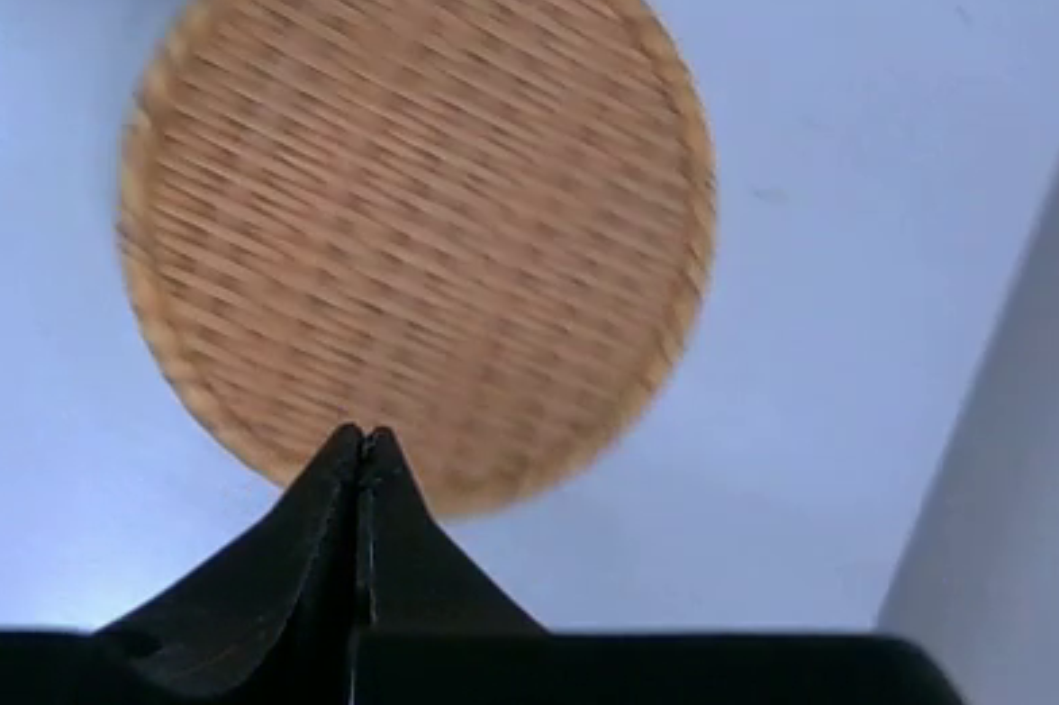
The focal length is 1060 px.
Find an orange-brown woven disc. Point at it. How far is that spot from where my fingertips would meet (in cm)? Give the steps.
Where the fingertips would meet: at (363, 447), depth ≈ 14.9 cm
Orange-brown woven disc: at (420, 182), depth ≈ 30.9 cm
Ahead = object depth - fingertip depth = 30.9 - 14.9 = 16.0 cm
Right of the fingertips ≈ 1.0 cm
Down from the fingertips ≈ -5.6 cm
Total distance = √(ahead² + right² + down²) = √(16.0² + 1.0² + (-5.6)²) = 17.0 cm
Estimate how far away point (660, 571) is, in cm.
35.9
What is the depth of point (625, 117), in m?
0.32
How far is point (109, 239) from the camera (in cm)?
29.6
